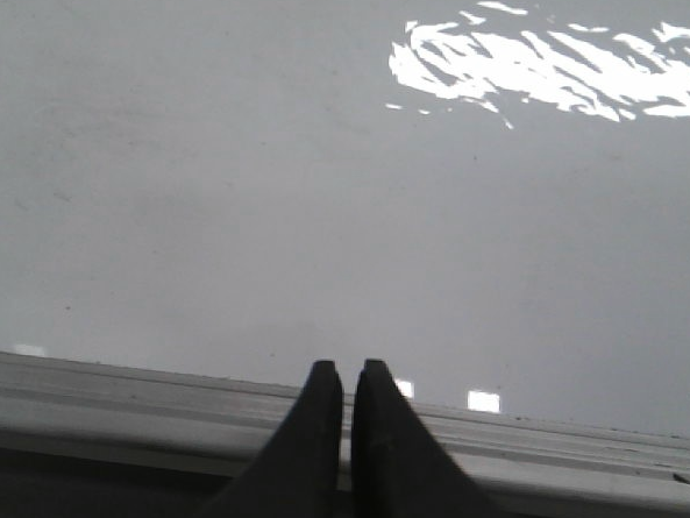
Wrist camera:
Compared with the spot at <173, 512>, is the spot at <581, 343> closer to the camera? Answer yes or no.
no
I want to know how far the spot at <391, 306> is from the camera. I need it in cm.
17.0 centimetres
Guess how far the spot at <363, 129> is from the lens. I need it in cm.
17.5 centimetres
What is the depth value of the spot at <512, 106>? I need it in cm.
17.6 centimetres
